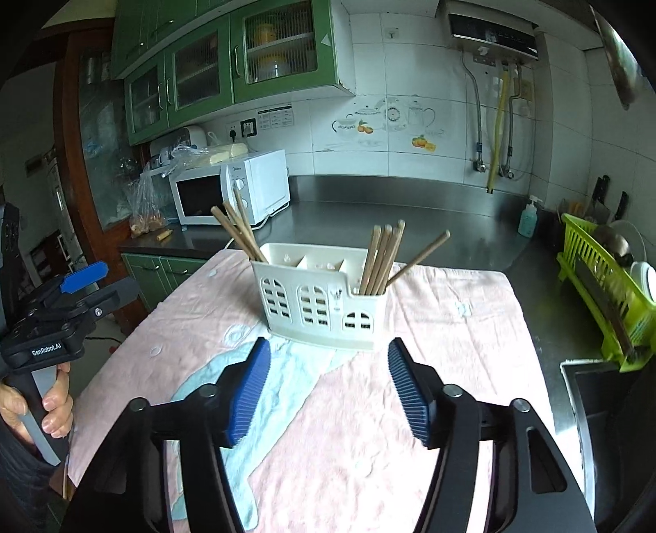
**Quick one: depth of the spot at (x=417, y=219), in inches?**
The spot at (x=417, y=219) sits about 34.1 inches away.

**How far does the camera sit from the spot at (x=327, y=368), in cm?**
Close to 35.8 centimeters.

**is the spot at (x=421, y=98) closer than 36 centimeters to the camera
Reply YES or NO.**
NO

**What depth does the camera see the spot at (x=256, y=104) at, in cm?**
80.6 centimeters or so.

